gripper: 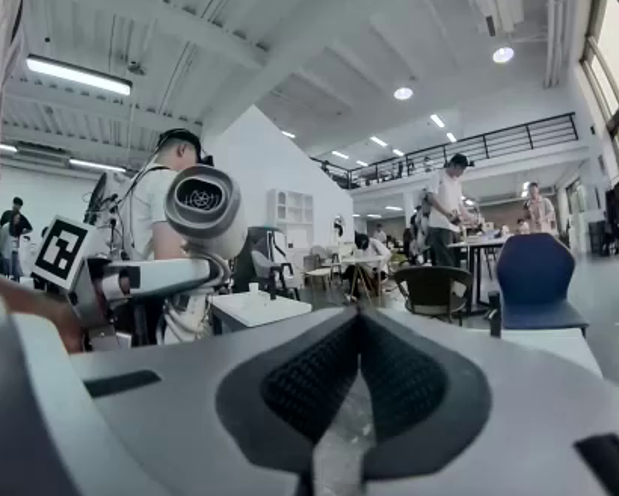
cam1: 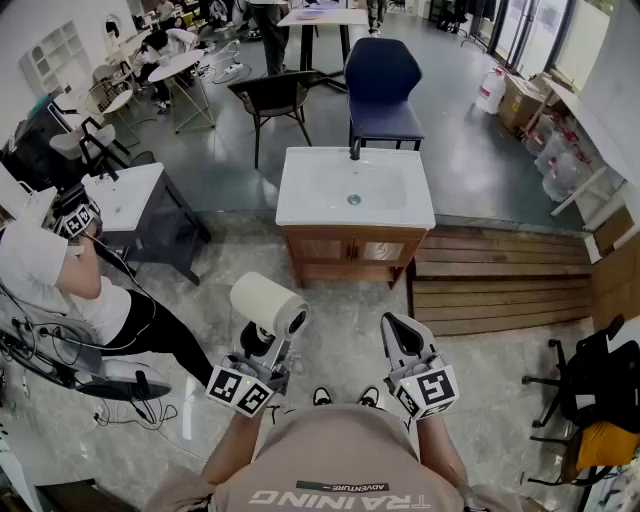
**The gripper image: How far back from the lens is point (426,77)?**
4.95 meters

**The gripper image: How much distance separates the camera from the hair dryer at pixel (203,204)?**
0.21 meters

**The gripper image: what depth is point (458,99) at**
4.64 meters

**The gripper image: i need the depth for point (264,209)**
4.18 meters

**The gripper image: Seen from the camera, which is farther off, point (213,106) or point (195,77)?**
point (213,106)

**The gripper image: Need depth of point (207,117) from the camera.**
2.76 meters

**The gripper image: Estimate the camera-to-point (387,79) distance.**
5.37 meters

